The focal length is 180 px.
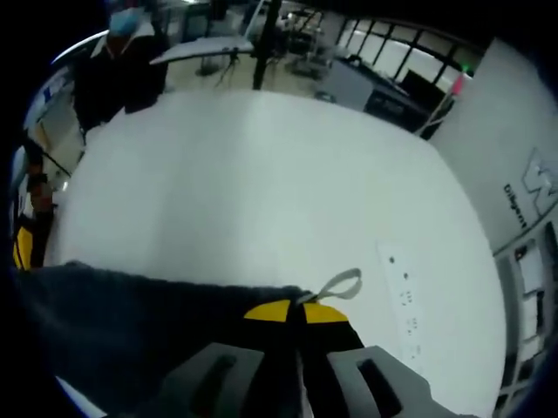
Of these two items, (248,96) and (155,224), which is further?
(248,96)

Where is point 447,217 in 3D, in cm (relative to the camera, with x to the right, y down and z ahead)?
(40.0, 0.0, 34.6)

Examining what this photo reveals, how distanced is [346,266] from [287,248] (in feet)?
0.25

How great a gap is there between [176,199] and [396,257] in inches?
12.32

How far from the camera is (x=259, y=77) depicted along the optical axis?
20.16 inches

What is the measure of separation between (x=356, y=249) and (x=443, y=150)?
2.48 metres

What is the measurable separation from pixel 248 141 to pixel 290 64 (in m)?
4.11

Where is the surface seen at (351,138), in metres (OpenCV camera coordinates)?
(0.140, -0.181, 0.383)

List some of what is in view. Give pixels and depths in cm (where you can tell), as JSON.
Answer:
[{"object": "white table", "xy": [261, 183], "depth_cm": 24.6}, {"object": "towel", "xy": [132, 326]}]

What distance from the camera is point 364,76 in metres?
1.43

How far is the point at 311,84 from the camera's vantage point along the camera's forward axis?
2.66 m

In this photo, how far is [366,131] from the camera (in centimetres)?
43.5

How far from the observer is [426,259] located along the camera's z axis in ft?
0.83

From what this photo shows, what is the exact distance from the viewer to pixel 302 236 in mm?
219

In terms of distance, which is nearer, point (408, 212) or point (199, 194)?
point (199, 194)

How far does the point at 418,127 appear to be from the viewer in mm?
1756

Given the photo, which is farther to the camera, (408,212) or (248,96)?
(248,96)

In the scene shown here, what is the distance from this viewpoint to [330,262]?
20.9cm
